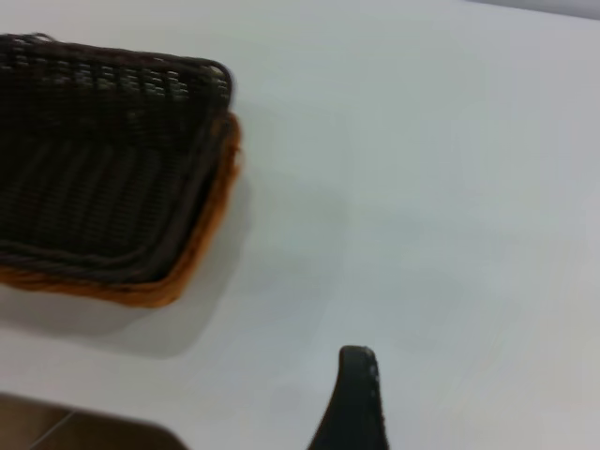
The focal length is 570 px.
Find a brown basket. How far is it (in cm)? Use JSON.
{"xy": [119, 140], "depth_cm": 57.2}
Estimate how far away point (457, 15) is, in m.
0.71
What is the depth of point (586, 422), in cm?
46.2
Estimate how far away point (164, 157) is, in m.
0.57
